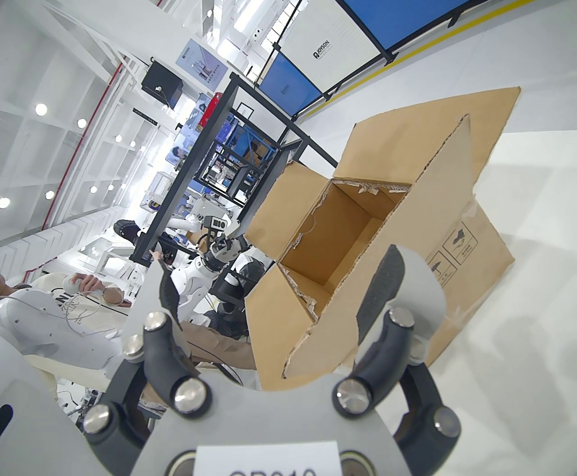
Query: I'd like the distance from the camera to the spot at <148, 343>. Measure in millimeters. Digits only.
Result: 72
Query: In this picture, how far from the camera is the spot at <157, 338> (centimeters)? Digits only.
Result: 7.3
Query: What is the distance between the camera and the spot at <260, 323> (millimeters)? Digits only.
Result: 394
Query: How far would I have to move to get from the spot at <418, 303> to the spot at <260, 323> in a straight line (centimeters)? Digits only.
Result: 35.7
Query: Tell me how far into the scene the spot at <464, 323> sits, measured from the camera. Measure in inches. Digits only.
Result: 11.3
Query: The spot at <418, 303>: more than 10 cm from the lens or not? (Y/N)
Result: N.
